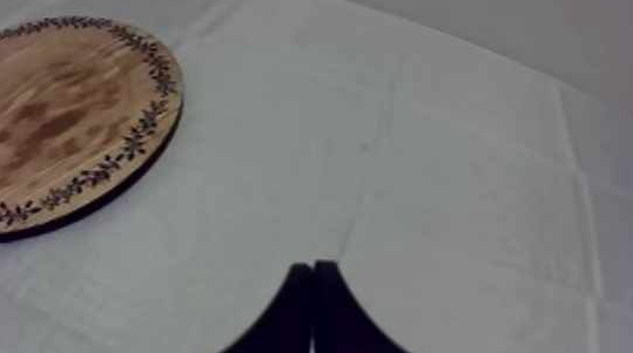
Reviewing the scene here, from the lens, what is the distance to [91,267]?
0.877 ft

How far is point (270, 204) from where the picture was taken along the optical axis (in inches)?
13.30

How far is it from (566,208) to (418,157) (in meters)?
0.162

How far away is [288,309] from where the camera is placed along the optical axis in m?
0.086

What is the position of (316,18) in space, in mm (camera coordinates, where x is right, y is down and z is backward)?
(-1, -199, -550)

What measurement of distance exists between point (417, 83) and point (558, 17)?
259mm

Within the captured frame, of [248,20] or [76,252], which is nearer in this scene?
[76,252]

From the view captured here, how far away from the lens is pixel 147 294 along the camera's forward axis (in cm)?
26.5

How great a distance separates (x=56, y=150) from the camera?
322mm

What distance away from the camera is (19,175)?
0.297 meters

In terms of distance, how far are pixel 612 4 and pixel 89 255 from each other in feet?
2.233

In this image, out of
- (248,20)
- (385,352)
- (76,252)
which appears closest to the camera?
(385,352)

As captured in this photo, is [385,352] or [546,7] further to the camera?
[546,7]

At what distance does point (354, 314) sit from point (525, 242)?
32.9 centimetres

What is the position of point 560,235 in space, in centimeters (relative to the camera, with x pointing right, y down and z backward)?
(22.5, 5.5, -37.6)

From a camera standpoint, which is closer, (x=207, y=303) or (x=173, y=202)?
(x=207, y=303)

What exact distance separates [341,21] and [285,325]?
524 millimetres

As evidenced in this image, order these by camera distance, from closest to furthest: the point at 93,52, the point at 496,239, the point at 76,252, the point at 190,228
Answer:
the point at 76,252 → the point at 190,228 → the point at 496,239 → the point at 93,52

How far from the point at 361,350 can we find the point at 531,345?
28.5 cm

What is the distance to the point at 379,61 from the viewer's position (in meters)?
0.507

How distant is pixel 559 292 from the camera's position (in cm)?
33.1

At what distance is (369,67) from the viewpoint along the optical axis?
495 mm

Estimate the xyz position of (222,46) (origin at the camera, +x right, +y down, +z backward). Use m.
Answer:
(-0.101, -0.139, -0.469)
